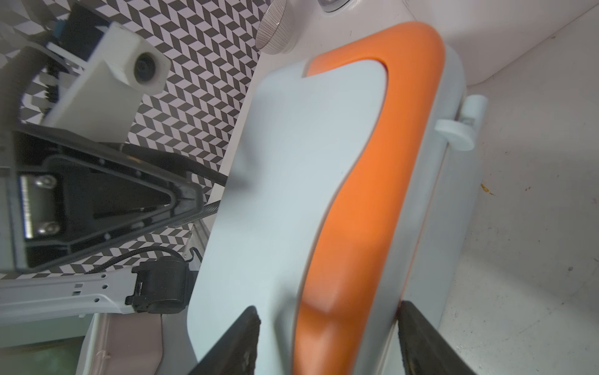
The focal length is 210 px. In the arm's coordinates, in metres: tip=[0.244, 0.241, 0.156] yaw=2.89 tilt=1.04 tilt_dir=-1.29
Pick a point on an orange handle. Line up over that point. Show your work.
Orange handle: at (382, 162)
Going straight down, the gripper lands at: (315, 315)
Gap right in the image ≈ 0.043 m
Gap up in the image ≈ 0.053 m
Image right, in the arm's axes = (cos(yaw), sin(yaw)) = (cos(2.89), sin(2.89)) = (-0.969, 0.249)
Image up, in the arm's axes = (-sin(yaw), cos(yaw)) = (-0.249, -0.969)
Move = gap right * image right + gap up * image up = 0.043 * (-0.969, 0.249) + 0.053 * (-0.249, -0.969) = (-0.055, -0.041) m
New position = tip + move = (0.244, 0.241) + (-0.055, -0.041) = (0.189, 0.200) m
Distance to move = sqrt((-0.055)^2 + (-0.041)^2) = 0.069 m
Lined up already (within 0.02 m)? 0.069 >= 0.02, so no
